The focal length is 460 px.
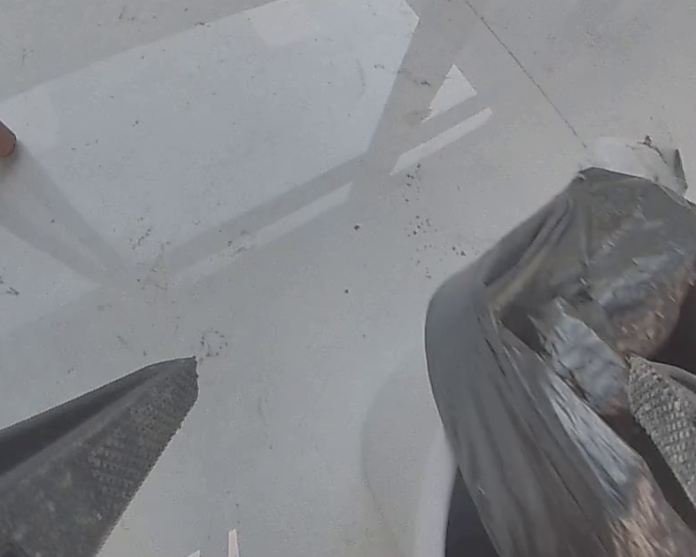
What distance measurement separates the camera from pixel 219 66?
0.416 metres

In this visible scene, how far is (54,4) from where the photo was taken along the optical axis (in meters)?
0.397

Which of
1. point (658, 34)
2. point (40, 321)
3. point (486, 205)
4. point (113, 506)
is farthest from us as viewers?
point (658, 34)

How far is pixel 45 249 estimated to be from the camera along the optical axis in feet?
1.187

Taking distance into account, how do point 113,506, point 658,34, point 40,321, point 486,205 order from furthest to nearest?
point 658,34, point 486,205, point 40,321, point 113,506

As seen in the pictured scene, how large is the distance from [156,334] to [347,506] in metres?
0.200

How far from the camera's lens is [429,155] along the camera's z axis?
0.433 metres

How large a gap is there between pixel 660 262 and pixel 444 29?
42.3cm

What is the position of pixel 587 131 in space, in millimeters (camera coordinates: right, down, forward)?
(279, -160, 473)

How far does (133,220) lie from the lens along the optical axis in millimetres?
378

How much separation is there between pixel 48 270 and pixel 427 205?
0.337 m

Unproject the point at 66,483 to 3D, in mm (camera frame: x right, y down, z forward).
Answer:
(-43, 34, 67)

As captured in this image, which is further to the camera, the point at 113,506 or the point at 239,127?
the point at 239,127

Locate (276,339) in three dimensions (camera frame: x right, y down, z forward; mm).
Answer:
(-57, 50, 381)

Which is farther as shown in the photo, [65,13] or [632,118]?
[632,118]

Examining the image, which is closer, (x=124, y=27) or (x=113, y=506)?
(x=113, y=506)

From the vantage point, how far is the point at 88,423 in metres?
0.076

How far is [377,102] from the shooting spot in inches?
17.15

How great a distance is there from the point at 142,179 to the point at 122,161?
2.6 centimetres

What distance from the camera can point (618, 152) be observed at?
0.421 metres

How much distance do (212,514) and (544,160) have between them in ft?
1.469

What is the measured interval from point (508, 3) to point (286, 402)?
0.527 metres

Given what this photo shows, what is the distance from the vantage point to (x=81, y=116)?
385 mm
